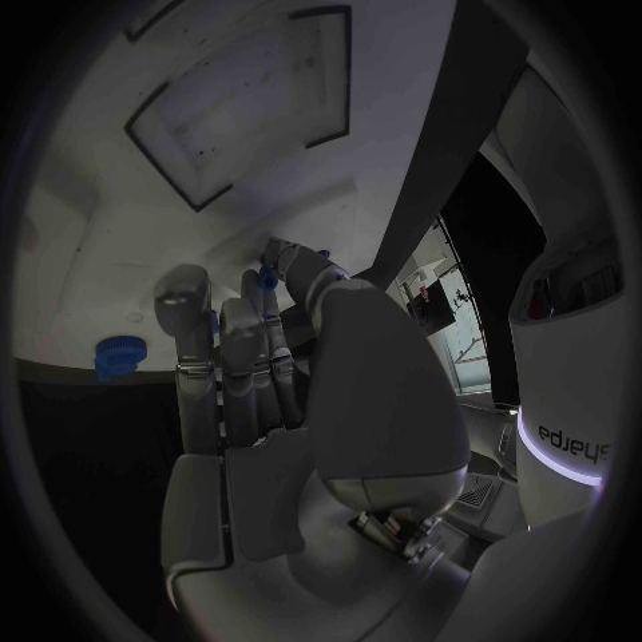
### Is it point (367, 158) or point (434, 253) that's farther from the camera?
point (434, 253)

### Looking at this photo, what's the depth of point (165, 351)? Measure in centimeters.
18.7

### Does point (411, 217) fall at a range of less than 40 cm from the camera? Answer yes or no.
yes

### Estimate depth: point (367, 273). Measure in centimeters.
27.8

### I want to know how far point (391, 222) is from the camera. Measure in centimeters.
16.8

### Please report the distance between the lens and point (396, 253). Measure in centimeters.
25.3

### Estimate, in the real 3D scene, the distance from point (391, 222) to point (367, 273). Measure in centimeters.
11.2

